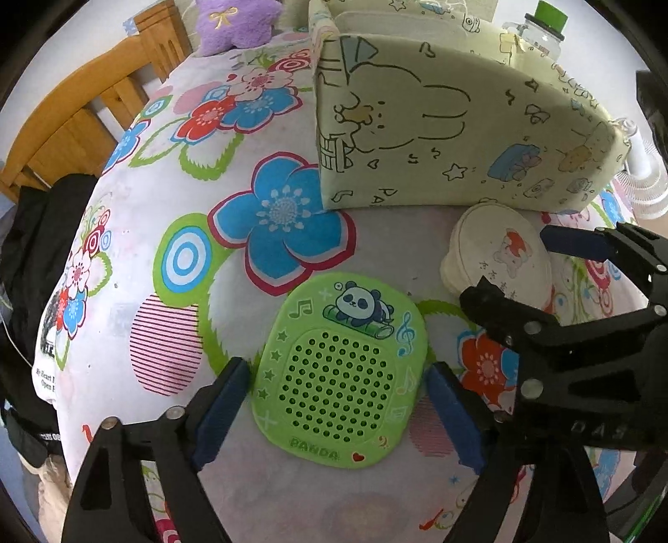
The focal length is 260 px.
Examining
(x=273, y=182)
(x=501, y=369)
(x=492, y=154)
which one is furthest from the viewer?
(x=273, y=182)

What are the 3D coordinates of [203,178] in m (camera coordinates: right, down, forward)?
(-0.092, -0.078, 0.148)

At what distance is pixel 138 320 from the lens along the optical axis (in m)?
0.121

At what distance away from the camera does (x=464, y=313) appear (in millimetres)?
113

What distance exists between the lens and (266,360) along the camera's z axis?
0.110 meters

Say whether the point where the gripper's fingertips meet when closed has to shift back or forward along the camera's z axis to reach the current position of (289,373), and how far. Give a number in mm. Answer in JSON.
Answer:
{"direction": "back", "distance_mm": 23}

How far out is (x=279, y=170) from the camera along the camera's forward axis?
14.8cm

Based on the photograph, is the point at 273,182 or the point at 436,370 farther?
the point at 273,182

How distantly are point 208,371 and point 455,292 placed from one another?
13.4 centimetres

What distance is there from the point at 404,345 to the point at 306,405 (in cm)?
5.1

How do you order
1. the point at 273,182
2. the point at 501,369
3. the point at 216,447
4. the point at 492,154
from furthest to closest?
the point at 273,182
the point at 501,369
the point at 492,154
the point at 216,447

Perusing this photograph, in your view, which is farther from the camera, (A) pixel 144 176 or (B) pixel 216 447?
(A) pixel 144 176

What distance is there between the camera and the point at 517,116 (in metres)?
0.065

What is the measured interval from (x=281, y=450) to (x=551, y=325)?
12.7 centimetres

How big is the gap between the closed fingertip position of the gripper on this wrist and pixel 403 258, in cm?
6.3

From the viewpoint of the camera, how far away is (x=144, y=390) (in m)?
0.109

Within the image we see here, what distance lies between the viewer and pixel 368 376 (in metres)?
0.108

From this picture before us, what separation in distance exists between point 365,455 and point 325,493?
0.104 feet

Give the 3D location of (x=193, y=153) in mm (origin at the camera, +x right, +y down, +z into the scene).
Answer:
(-113, -109, 157)

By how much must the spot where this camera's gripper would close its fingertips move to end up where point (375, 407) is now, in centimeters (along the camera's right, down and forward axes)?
(1.7, 1.6, -2.7)

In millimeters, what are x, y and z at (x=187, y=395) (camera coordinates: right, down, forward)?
(-79, 55, 111)

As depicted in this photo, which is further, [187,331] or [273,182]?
[273,182]

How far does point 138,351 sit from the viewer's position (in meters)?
0.116

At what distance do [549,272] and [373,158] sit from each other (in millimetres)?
132

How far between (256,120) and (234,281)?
0.138 meters

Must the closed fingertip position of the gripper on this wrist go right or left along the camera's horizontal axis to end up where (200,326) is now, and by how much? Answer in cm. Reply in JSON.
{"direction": "left", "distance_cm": 7.2}

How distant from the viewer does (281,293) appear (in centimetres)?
12.6
